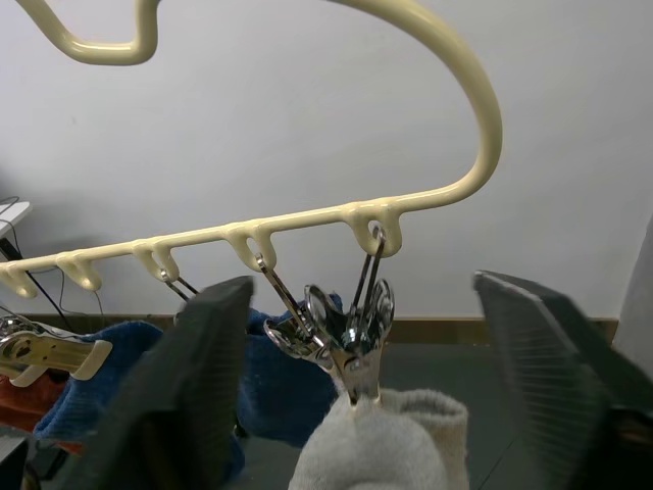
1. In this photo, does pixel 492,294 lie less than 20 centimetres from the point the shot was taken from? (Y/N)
Y
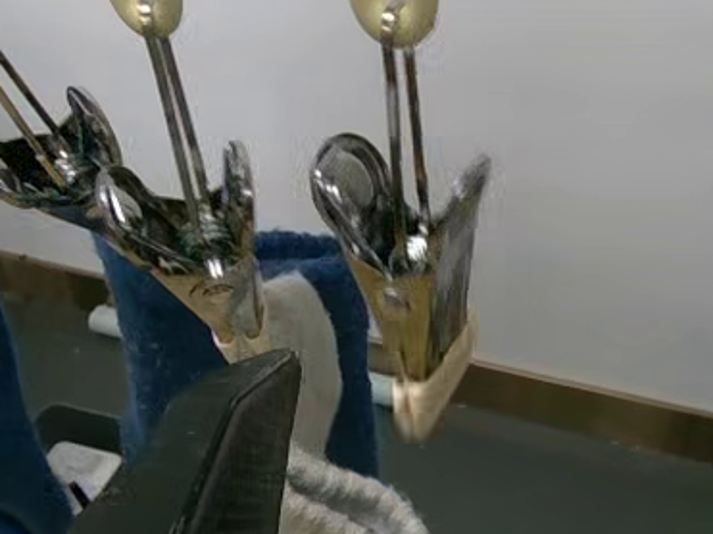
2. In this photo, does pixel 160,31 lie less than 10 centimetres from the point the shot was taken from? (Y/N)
N
